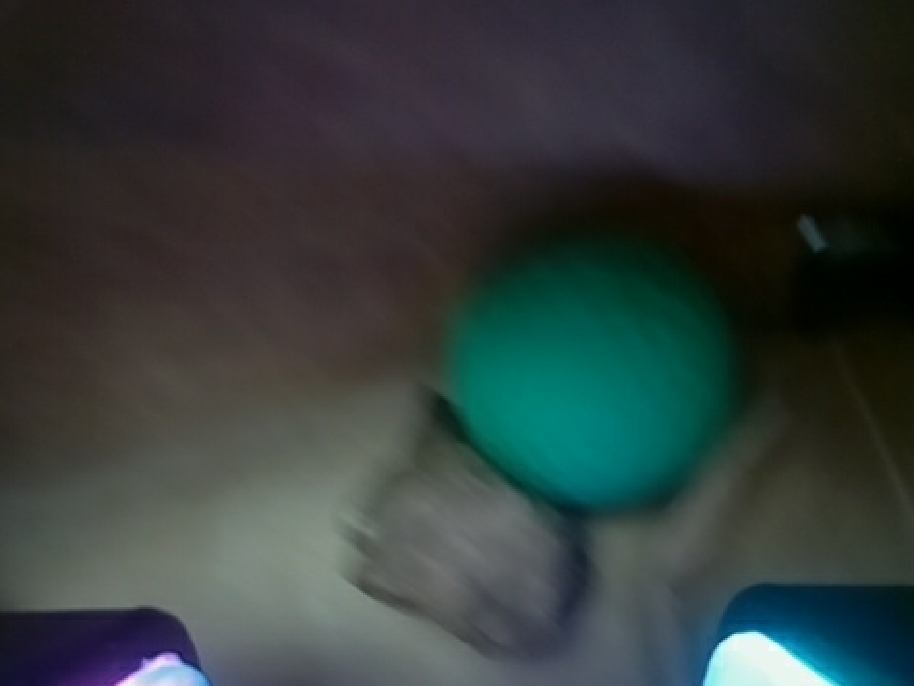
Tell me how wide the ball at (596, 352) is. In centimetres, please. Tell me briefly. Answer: The real width of the ball at (596, 352) is roughly 4.0 cm.
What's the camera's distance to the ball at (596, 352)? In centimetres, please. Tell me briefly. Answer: Looking through the camera, the ball at (596, 352) is about 8.7 cm away.
